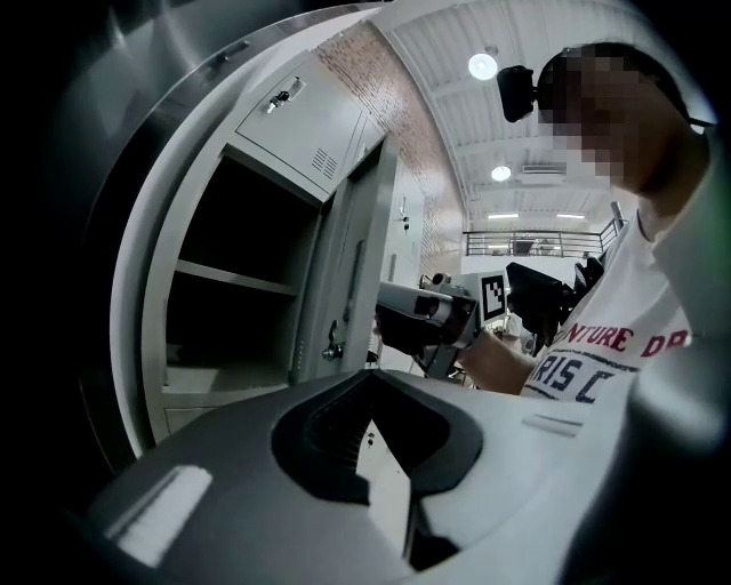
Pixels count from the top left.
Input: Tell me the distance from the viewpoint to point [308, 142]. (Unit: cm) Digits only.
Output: 32.6
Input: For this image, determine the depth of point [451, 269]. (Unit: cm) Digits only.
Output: 372.7
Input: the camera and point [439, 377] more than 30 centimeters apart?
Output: No
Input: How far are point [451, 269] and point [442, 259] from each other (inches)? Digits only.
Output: 35.2
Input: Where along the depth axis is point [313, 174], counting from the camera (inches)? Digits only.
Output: 13.8
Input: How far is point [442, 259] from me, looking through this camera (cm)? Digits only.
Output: 302.9
